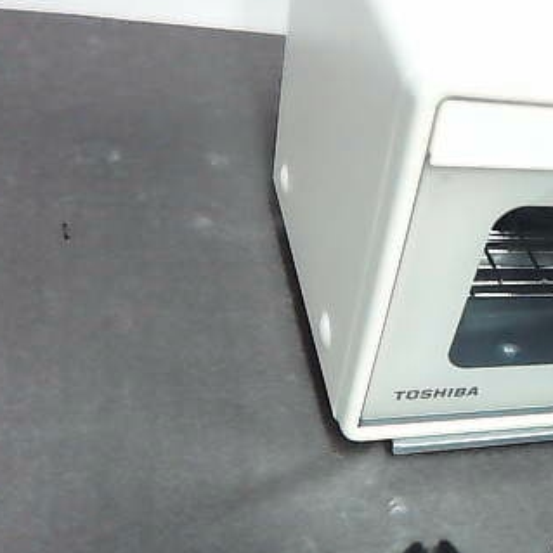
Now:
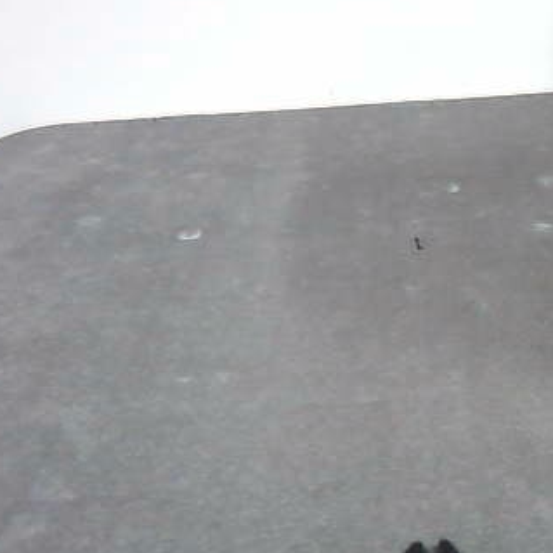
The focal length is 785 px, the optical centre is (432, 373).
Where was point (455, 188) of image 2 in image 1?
[115, 155]
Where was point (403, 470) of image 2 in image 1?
[17, 527]
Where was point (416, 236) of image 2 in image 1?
[65, 221]
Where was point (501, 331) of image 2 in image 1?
[141, 357]
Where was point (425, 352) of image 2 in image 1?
[57, 380]
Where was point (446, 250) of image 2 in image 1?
[96, 244]
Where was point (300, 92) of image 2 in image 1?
out of view
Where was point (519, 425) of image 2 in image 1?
[142, 472]
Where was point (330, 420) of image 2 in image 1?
out of view
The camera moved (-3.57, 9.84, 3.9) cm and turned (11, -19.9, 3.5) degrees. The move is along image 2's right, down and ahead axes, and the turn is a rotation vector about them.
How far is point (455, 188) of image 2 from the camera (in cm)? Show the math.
In image 1: (115, 155)
Lens distortion: small
With the camera's turn undone = (115, 155) rotated by (-11, 19.9, -3.5) degrees = (402, 332)
Disparity in y = 332 - 188 = 144 px
Pixels from centre = 332 - 373 = -41 px
Depth = (focal length × move down - pixels from centre × move ahead) / disparity = (785 × 9.84 - (-41) × 3.9) / 144 = (7724.4 - (-159.9)) / 144 = 7884.3 / 144 = 54.8 cm
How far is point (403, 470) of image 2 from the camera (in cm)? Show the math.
In image 1: (17, 527)
Lens distortion: small
With the camera's turn undone = (17, 527) rotated by (-11, 19.9, -3.5) degrees = (323, 682)
Disparity in y = 682 - 470 = 212 px
Pixels from centre = 682 - 373 = 309 px
Depth = (focal length × move down - pixels from centre × move ahead) / disparity = (785 × 9.84 - 309 × 3.9) / 212 = (7724.4 - 1205.1) / 212 = 6519.3 / 212 = 30.8 cm
